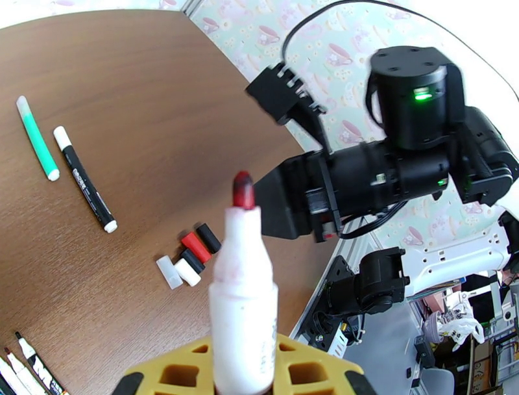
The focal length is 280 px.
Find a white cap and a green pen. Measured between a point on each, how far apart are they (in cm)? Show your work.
White cap: pixel (184, 269), depth ≈ 29.3 cm
Green pen: pixel (49, 166), depth ≈ 23.3 cm
Gap across the image ≈ 18.2 cm
Depth gap = 29.3 − 23.3 = 6.0 cm
Distance = √(gap across the image² + depth gap²) = √(18.2² + 6.0²) = 19.2 cm
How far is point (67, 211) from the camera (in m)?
0.242
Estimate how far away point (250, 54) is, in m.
0.649
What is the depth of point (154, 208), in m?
0.316
